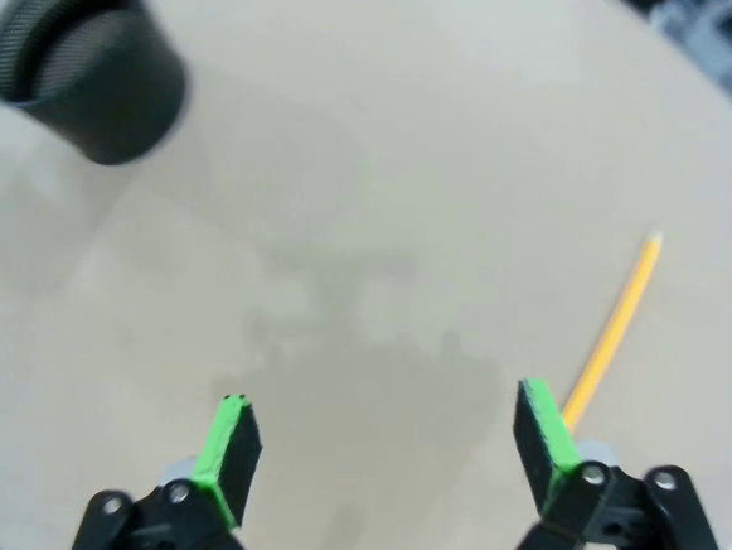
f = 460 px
Is point (x=184, y=223) out past 500 mm from the camera?
[A] No
[B] Yes

A

Is point (x=1, y=172) out past 100 mm from the camera?
[A] No
[B] Yes

B

Is point (x=342, y=119) out past 300 mm from the camera?
[A] No
[B] Yes

A

